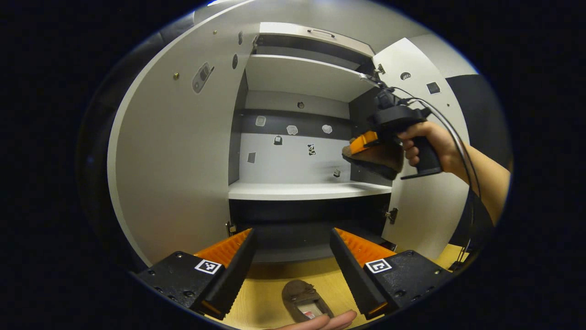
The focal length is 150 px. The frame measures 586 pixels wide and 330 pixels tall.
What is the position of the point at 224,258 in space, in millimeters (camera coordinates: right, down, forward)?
(-51, 78, 81)

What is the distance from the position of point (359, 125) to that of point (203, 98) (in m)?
0.60

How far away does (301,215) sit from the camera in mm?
557

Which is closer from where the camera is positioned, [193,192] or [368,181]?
[193,192]

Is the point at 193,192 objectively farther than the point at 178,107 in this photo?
Yes

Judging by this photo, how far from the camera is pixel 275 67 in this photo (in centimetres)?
38.4

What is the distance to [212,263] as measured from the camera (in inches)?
2.47

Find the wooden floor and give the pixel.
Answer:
(265, 293)

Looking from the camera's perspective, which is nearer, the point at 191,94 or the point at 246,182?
the point at 191,94

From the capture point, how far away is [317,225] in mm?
489

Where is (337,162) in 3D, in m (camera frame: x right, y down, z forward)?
(0.198, -0.024, 0.627)

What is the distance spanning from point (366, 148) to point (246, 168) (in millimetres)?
428

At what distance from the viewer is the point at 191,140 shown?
124 millimetres

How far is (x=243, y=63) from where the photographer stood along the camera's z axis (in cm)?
26.3

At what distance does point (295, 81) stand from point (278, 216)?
1.969ft

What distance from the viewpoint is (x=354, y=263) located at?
7.4 centimetres

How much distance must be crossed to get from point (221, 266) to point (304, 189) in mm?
326

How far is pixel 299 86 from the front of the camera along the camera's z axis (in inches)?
20.24
